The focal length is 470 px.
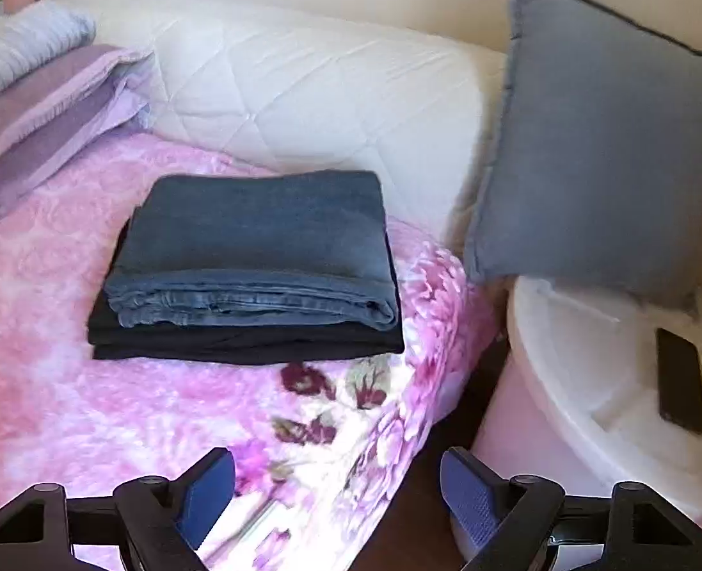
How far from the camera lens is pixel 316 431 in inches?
19.31

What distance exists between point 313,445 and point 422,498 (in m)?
0.623

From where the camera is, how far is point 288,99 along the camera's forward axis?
2.690 feet

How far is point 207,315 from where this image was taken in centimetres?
55.2

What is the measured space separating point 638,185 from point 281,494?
0.661 meters

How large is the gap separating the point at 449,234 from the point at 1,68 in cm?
94.0

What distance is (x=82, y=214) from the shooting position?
2.551 ft

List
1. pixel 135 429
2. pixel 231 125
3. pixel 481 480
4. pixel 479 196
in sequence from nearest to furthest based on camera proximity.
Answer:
pixel 481 480 → pixel 135 429 → pixel 479 196 → pixel 231 125

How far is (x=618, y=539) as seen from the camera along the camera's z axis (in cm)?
6.2

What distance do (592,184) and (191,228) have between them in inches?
23.25

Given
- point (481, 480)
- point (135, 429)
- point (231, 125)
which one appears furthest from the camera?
point (231, 125)

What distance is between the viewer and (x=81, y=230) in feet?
2.440

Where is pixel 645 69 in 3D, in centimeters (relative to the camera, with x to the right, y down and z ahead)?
(44.5, -34.0, 57.1)

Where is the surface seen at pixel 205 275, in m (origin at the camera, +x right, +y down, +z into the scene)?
(-0.179, -0.014, 0.569)

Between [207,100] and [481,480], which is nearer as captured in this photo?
[481,480]

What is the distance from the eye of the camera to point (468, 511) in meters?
0.103

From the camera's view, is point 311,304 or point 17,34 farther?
point 17,34

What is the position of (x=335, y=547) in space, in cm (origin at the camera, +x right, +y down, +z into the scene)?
(-1.9, 36.4, 59.6)

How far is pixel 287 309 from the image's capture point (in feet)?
1.861

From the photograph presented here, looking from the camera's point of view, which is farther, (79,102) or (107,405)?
(79,102)

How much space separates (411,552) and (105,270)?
2.643ft

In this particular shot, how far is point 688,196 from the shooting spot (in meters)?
0.622

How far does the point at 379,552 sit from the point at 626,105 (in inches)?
37.18
